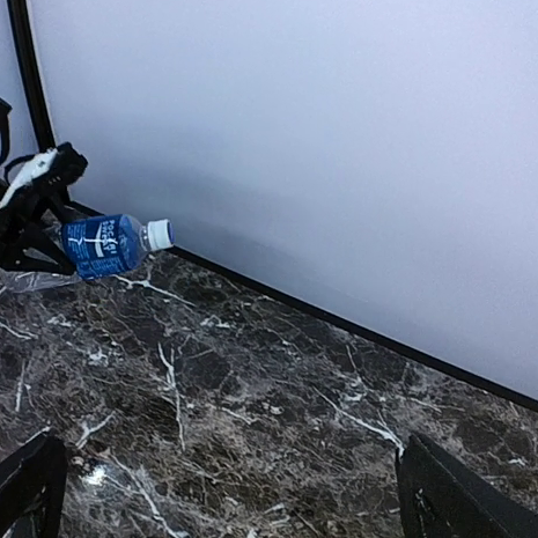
Query: In the picture, does the blue label sit to the left or to the right of the jaws of the gripper?
Result: Left.
Query: Is the white cap at (159,230) located left or right of the gripper in the camera view?
Result: Left.
